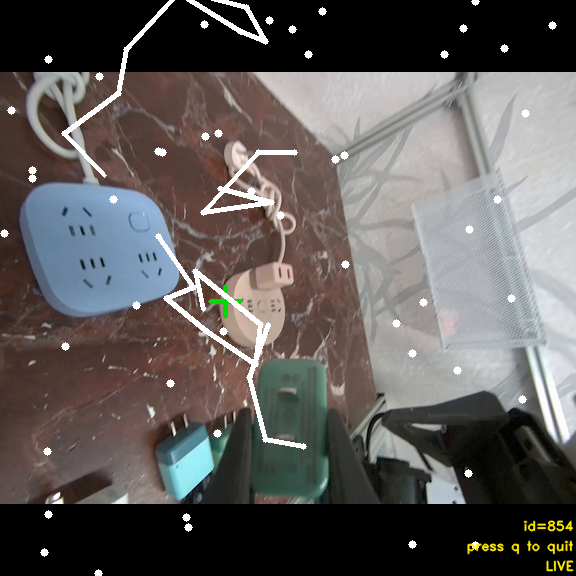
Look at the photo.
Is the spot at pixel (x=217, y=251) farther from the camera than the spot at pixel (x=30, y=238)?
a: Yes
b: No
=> a: Yes
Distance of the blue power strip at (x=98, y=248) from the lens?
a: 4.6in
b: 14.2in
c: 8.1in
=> c: 8.1in
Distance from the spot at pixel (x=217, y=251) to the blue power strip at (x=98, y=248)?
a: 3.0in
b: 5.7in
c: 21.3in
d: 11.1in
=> b: 5.7in
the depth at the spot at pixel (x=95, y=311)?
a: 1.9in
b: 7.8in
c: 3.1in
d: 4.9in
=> b: 7.8in
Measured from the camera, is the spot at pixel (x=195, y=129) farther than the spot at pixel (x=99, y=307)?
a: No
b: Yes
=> b: Yes
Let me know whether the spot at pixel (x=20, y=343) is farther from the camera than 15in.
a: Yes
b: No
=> b: No
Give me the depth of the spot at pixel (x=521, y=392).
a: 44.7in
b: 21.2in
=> b: 21.2in
